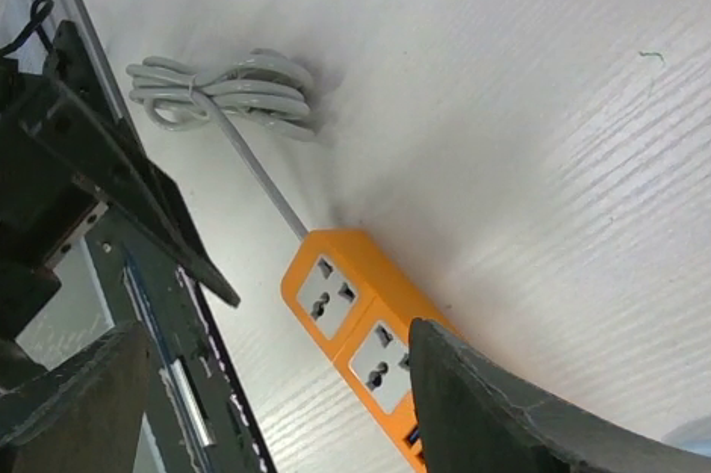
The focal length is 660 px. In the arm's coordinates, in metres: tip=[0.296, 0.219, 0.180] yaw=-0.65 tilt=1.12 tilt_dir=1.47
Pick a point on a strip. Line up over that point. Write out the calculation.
Strip: at (356, 331)
Spot straight below the gripper: (588, 295)
Gap right in the image: about -0.101 m
Gap up in the image: about -0.021 m
Image right, in the arm's axes = (cos(yaw), sin(yaw)) = (cos(-0.65), sin(-0.65)) = (0.796, -0.605)
Image up, in the arm's axes = (-sin(yaw), cos(yaw)) = (0.605, 0.796)
Move = gap right * image right + gap up * image up = -0.101 * (0.796, -0.605) + (-0.021) * (0.605, 0.796) = (-0.093, 0.044) m
Target = tip + move = (0.296, 0.219) + (-0.093, 0.044) = (0.203, 0.263) m
Length of the move = sqrt((-0.093)^2 + 0.044^2) = 0.103 m
Already lined up (within 0.02 m)? 0.103 >= 0.02, so no
